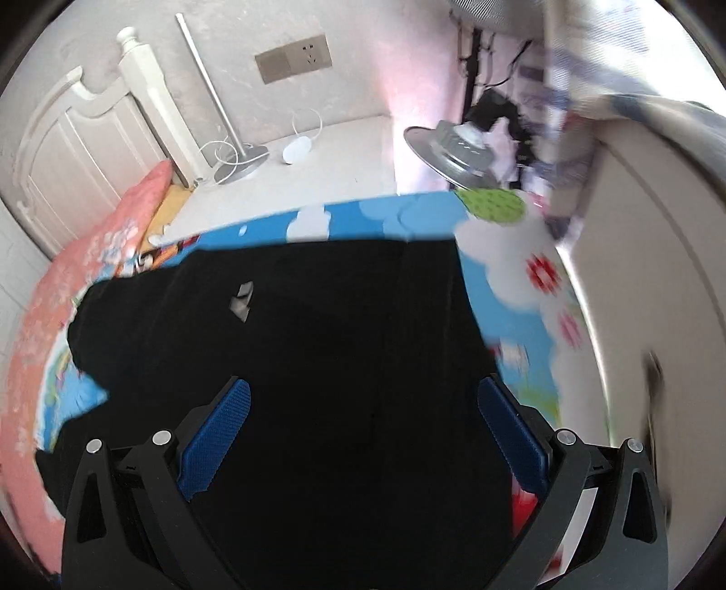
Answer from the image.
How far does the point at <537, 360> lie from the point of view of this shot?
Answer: About 19.3 cm
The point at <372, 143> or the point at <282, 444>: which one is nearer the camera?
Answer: The point at <282, 444>
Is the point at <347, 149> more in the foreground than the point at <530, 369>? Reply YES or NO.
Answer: NO
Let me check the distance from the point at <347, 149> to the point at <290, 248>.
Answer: About 32.0 cm
